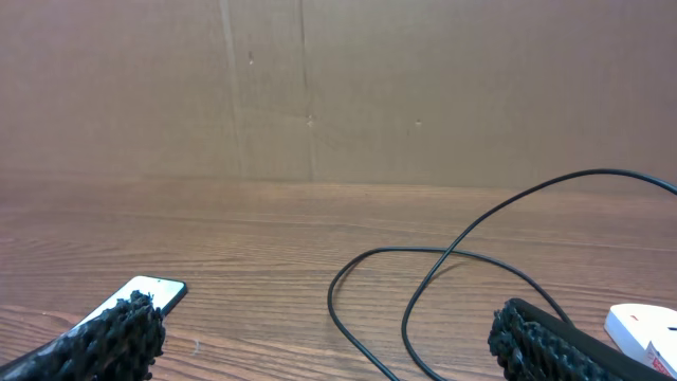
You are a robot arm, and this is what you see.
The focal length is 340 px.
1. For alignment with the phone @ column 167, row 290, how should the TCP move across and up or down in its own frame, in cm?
18.7 centimetres to the left, then 18.8 centimetres down.
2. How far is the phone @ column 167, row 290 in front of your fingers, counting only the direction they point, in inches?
8.8 inches.
